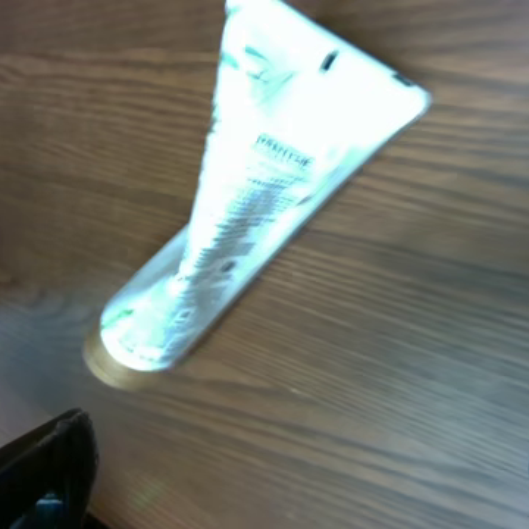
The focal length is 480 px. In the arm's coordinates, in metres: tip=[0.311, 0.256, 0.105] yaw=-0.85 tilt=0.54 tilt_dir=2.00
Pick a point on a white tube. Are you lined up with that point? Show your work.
White tube: pixel (313, 103)
Spot straight below the gripper: (454, 282)
Gap right in the image: about -0.046 m
Gap up in the image: about 0.067 m
Image right, in the arm's axes = (cos(yaw), sin(yaw)) = (cos(-0.85), sin(-0.85)) = (0.660, -0.751)
Image up, in the arm's axes = (-sin(yaw), cos(yaw)) = (0.751, 0.660)
Move = gap right * image right + gap up * image up = -0.046 * (0.660, -0.751) + 0.067 * (0.751, 0.660) = (0.020, 0.079) m
New position = tip + move = (0.311, 0.256) + (0.020, 0.079) = (0.331, 0.335) m
Length of the move = sqrt(0.020^2 + 0.079^2) = 0.081 m
Lined up (within 0.02 m)? 0.081 >= 0.02, so no
